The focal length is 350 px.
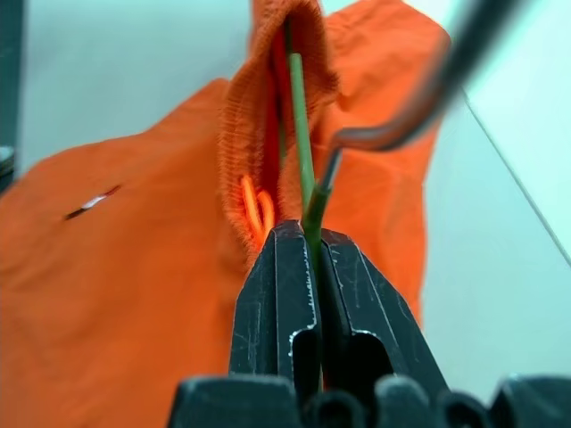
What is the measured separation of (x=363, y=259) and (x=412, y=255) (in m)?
0.18

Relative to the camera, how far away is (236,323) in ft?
0.20

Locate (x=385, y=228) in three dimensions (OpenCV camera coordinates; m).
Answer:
(0.067, 0.010, 0.226)

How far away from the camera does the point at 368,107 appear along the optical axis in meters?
0.28

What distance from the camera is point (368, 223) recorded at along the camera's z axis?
0.22m

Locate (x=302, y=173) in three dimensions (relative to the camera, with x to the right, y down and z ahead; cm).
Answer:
(0.6, -1.1, 10.1)

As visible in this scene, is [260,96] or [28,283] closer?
[260,96]

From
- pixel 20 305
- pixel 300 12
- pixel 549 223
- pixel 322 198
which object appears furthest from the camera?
pixel 549 223

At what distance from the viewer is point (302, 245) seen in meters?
0.07

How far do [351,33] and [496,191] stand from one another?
0.610 ft

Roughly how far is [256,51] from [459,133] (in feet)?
0.82

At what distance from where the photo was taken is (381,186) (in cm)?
23.5

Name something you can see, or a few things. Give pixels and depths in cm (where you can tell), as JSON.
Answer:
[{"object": "thin wire hanger", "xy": [299, 117]}, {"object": "gathered waistband", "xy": [260, 178], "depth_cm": 13.7}]

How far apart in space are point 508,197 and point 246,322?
303 millimetres

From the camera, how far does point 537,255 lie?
271 millimetres

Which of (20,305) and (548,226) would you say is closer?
(20,305)

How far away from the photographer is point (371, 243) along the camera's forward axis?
0.719ft

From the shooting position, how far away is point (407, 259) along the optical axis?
233 mm
